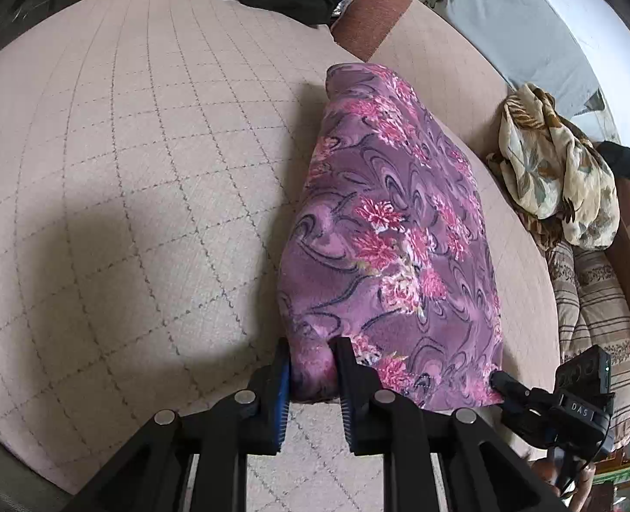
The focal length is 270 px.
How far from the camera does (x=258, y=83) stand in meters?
0.198

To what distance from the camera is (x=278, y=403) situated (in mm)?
69

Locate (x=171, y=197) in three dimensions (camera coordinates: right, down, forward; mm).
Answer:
(-78, -33, 128)

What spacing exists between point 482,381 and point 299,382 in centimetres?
14.1

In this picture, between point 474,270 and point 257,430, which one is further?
point 474,270

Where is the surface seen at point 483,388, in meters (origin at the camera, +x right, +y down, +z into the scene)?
(0.123, 0.093, 0.148)

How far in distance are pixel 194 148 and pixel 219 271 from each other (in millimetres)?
78

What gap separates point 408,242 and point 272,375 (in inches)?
3.59

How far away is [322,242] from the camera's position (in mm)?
115

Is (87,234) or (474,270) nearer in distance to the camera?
(87,234)

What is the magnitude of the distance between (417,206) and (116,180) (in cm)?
16.7

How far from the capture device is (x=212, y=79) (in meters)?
0.172

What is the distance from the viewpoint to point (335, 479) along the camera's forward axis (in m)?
0.104

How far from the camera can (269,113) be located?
0.612 feet

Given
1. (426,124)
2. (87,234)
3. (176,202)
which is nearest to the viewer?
(87,234)

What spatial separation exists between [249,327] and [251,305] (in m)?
0.012

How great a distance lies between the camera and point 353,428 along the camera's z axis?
0.063 metres

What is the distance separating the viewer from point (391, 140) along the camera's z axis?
0.147m

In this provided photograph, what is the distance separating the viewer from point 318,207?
122 millimetres

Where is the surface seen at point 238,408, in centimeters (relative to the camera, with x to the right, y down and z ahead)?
(-2.2, 4.2, 6.4)

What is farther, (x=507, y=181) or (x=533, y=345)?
(x=507, y=181)

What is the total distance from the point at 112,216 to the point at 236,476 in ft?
0.421

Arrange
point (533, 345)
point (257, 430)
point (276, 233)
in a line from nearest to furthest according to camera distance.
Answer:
1. point (257, 430)
2. point (276, 233)
3. point (533, 345)
